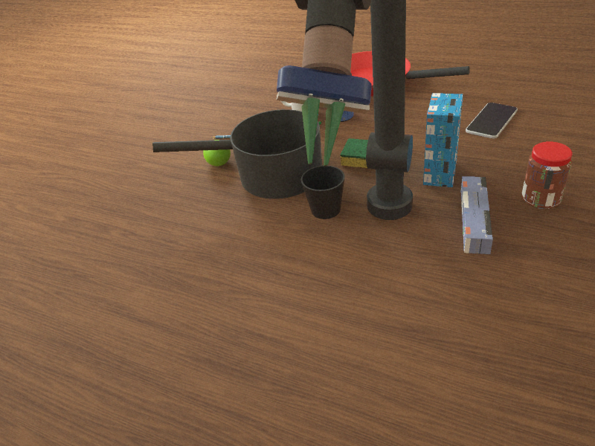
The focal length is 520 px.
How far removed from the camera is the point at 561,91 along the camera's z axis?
1371mm

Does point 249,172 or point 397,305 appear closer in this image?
point 397,305

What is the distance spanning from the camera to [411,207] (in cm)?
105.5

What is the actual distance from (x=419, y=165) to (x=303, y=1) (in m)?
0.675

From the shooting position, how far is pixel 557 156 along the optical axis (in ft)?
3.136

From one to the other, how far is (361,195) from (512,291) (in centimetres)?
37.8

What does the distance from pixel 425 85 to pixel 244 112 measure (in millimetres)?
527

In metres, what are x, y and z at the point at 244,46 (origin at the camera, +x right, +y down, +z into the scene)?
(-0.193, -0.641, 1.875)

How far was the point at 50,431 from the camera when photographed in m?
0.767

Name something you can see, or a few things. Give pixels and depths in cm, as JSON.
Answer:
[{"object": "phone", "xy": [491, 120], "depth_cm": 128.0}, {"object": "cup", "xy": [323, 199], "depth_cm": 102.9}, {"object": "box", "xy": [442, 139], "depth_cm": 104.0}, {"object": "jar", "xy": [547, 175], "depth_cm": 96.7}]

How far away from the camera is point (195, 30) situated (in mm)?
2073

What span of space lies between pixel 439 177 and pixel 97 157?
883 millimetres

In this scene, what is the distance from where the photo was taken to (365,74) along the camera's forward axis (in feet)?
5.157

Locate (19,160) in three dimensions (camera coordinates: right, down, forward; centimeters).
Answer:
(-75.9, -17.2, 141.2)

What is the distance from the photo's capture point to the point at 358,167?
3.949 ft

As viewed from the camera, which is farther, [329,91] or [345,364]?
[345,364]

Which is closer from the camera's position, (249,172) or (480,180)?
(480,180)

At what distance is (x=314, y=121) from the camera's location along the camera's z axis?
0.546 metres
